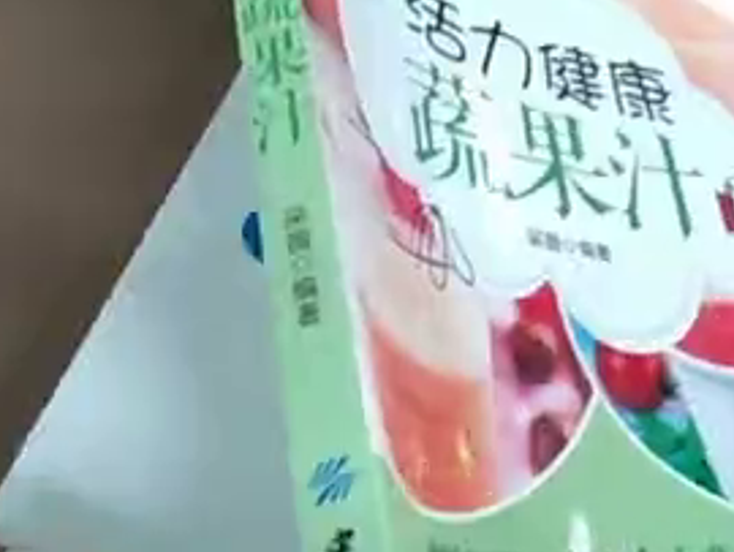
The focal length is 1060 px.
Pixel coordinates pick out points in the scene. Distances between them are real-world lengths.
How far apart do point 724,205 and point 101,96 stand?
0.569 ft

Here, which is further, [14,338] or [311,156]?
[14,338]

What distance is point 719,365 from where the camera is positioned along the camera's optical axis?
20.2 cm

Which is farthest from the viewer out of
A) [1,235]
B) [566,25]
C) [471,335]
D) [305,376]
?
[1,235]

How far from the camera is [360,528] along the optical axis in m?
0.134

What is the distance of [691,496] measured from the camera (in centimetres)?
18.2

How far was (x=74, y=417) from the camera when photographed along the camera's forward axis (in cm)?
21.3

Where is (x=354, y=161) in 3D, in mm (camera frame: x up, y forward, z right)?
(18, 167, -2)

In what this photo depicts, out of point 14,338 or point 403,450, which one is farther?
point 14,338

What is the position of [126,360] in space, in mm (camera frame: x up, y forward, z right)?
(-17, 221, -49)

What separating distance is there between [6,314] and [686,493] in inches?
6.60

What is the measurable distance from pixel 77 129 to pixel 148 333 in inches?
3.70

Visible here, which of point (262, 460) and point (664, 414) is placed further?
point (262, 460)

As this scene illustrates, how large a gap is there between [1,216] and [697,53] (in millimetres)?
181

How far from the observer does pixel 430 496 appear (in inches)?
5.92

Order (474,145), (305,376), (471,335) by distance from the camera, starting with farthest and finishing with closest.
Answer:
1. (474,145)
2. (471,335)
3. (305,376)

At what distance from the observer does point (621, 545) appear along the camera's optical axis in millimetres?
171

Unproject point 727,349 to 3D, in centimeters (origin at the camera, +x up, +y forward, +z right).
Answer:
(-1.5, 20.5, 7.2)

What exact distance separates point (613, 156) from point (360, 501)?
0.388 feet

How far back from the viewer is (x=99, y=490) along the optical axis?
0.678 feet

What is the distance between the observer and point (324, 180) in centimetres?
15.6

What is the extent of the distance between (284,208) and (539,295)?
0.058 metres

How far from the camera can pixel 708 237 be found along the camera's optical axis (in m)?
0.223
